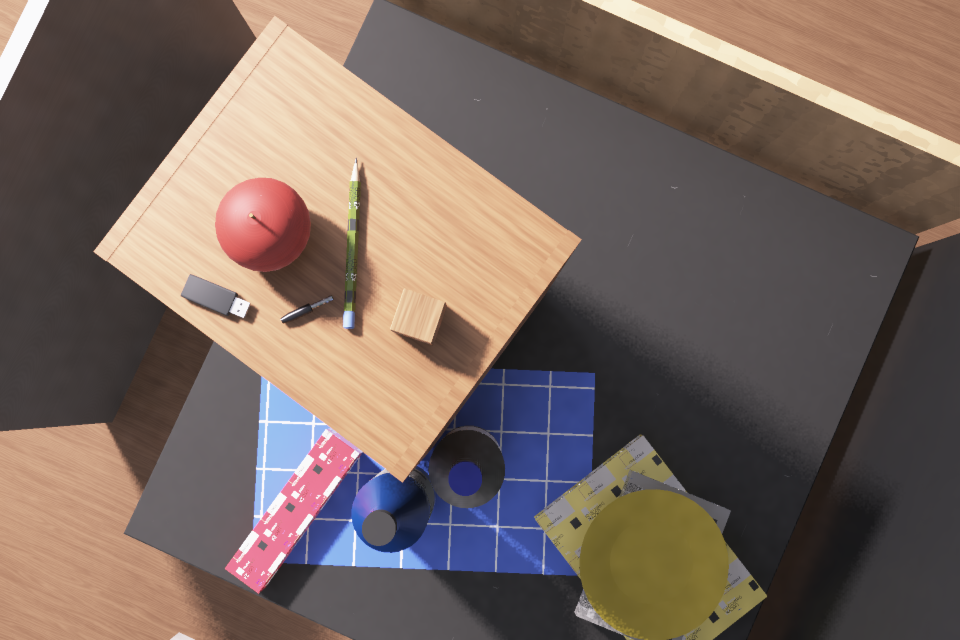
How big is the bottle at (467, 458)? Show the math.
Real span ≈ 7.9 cm
Opposite edges: (467, 426), (467, 507)
Span in pixels = 507 − 426 = 81 px
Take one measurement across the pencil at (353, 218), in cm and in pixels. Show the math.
Real span ≈ 12.8 cm
Opposite edges: (348, 328), (356, 157)
Span in pixels = √((356 − 348)² + (328 − 157)²) = 171 px
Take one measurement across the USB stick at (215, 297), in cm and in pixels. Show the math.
Real span ≈ 4.9 cm
Opposite edges: (185, 285), (247, 310)
Span in pixels = √((247 − 185)² + (310 − 285)²) = 67 px
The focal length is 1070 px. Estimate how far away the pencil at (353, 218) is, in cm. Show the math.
Distance = focal length × real span / span in pixels = 1070 × 12.8 / 171 = 80.1 cm
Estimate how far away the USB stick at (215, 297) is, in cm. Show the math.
Distance = focal length × real span / span in pixels = 1070 × 4.9 / 67 = 78.3 cm
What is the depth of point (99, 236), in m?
1.55
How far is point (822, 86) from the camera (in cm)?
106.0
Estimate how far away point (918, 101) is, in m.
2.02
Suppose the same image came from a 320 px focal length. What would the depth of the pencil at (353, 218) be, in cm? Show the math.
Distance = focal length × real span / span in pixels = 320 × 12.8 / 171 = 24.0 cm
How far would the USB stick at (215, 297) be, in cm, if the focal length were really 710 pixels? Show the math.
Distance = focal length × real span / span in pixels = 710 × 4.9 / 67 = 51.9 cm
